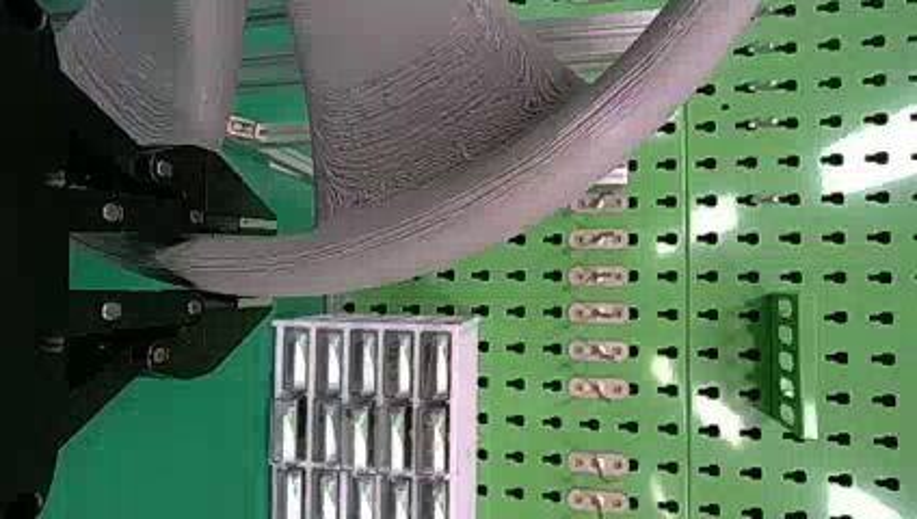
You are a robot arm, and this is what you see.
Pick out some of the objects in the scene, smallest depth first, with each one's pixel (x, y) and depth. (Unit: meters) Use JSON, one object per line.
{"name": "silver metal part", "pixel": [433, 455], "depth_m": 0.495}
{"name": "silver metal part", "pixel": [360, 429], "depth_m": 0.501}
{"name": "silver metal part", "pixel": [435, 347], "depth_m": 0.505}
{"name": "silver metal part", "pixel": [399, 347], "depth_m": 0.513}
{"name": "silver metal part", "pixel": [364, 344], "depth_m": 0.520}
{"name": "silver metal part", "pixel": [327, 416], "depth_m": 0.520}
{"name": "silver metal part", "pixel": [329, 344], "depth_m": 0.531}
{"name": "silver metal part", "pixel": [295, 340], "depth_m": 0.544}
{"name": "silver metal part", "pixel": [600, 463], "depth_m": 0.613}
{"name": "silver metal part", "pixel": [580, 388], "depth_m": 0.621}
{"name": "silver metal part", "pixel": [580, 349], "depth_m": 0.625}
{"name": "silver metal part", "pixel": [580, 312], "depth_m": 0.627}
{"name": "silver metal part", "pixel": [610, 200], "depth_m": 0.628}
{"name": "silver metal part", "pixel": [580, 275], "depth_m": 0.631}
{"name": "silver metal part", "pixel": [585, 238], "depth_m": 0.633}

